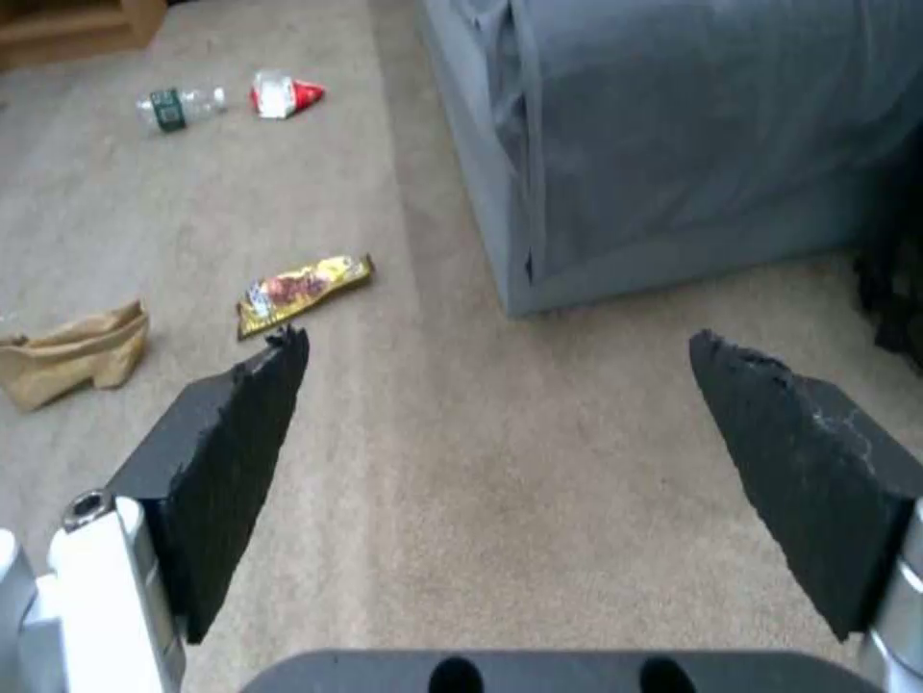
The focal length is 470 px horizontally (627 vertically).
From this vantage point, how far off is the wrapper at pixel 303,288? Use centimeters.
69.0 centimetres.
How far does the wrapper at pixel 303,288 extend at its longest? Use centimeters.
19.8 centimetres.
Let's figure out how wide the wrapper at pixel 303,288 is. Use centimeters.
6.6 centimetres.
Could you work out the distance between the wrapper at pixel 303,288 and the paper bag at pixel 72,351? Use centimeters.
29.4 centimetres.
